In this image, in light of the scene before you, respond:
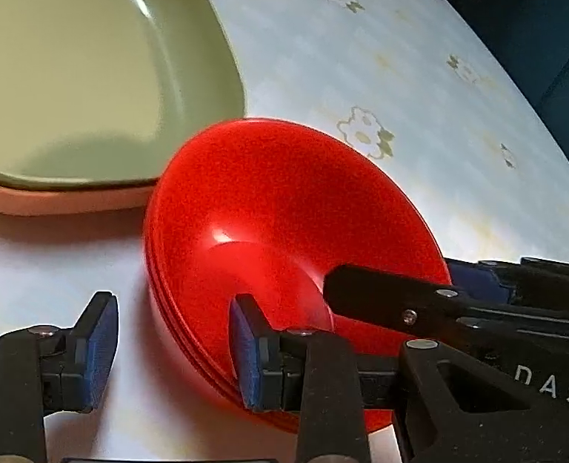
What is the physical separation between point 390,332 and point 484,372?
10.7 cm

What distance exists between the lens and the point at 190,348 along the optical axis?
0.146 metres

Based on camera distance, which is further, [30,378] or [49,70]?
[49,70]

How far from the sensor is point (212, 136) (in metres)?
0.185

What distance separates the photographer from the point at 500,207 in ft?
1.242

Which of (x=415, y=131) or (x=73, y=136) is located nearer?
(x=73, y=136)

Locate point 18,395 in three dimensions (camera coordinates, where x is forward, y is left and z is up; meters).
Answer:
(0.076, 0.039, -0.026)

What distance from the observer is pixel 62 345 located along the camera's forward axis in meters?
0.102

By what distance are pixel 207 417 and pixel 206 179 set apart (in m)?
0.085

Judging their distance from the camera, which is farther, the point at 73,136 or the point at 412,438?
the point at 73,136

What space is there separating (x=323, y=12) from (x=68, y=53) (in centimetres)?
24.2

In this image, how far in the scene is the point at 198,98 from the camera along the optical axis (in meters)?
0.245

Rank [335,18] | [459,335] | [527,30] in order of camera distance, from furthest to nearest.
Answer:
1. [527,30]
2. [335,18]
3. [459,335]

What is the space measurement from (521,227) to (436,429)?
0.343 metres

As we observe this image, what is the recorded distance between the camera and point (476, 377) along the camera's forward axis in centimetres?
9.0

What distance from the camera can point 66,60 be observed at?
22.1cm

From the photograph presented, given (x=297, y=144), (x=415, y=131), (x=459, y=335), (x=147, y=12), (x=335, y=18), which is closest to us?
(x=459, y=335)

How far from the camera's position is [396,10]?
48.8cm

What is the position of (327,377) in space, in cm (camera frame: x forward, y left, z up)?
(9.2, -0.8, -2.4)

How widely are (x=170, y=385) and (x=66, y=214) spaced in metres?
0.077

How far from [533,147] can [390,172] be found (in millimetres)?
225

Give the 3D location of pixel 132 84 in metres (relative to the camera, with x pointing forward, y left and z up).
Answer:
(0.238, 0.068, 0.066)

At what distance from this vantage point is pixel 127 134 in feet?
0.745
